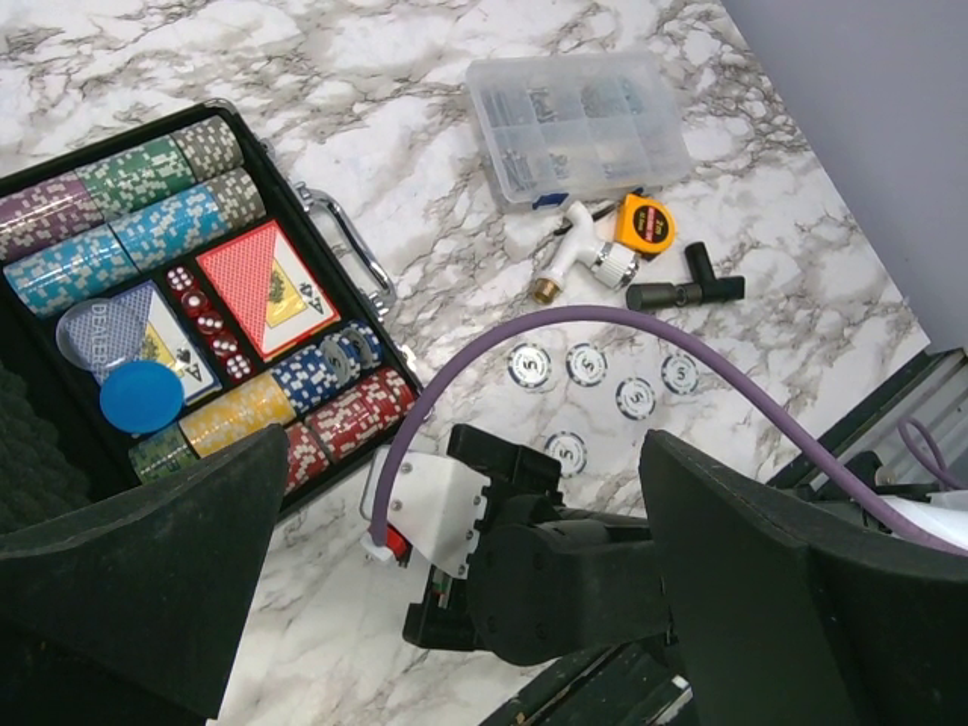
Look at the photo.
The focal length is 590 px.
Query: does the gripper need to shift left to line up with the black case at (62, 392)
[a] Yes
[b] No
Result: a
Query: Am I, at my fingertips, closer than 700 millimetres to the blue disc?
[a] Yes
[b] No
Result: a
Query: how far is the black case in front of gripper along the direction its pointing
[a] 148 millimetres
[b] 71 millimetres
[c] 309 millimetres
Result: a
